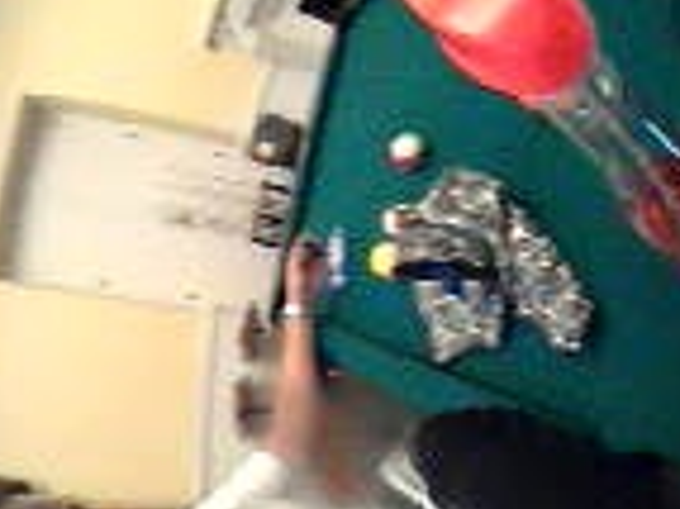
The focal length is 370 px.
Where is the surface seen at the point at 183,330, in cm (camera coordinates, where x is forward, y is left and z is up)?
(273.9, 122.9, -55.6)

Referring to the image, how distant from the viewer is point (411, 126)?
0.69 meters

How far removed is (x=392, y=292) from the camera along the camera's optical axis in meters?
0.61

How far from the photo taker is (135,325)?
260.5 centimetres

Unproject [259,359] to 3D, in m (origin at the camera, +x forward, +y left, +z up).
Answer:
(2.752, 0.635, -0.788)

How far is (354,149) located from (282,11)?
2431mm

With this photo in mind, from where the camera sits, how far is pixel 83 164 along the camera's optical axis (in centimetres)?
277.4

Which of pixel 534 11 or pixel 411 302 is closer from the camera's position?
pixel 534 11

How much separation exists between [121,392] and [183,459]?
0.65 meters

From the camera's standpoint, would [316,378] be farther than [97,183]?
No

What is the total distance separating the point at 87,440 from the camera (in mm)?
2080

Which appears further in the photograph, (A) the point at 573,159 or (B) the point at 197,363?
(B) the point at 197,363

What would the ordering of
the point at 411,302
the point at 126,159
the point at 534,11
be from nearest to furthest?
the point at 534,11
the point at 411,302
the point at 126,159

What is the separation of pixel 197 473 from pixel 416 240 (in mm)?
2691

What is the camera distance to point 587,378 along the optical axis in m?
0.26

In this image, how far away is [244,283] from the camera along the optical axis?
10.194ft

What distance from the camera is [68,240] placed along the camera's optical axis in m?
2.65

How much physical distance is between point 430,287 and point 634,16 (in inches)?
16.46

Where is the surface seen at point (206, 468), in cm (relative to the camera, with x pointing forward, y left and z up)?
(230.1, 100.1, -148.5)

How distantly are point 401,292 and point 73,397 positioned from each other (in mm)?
2713

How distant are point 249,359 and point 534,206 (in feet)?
8.45

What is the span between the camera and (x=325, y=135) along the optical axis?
4.089 ft

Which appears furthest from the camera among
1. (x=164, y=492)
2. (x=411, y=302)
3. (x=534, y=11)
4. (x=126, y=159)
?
(x=126, y=159)
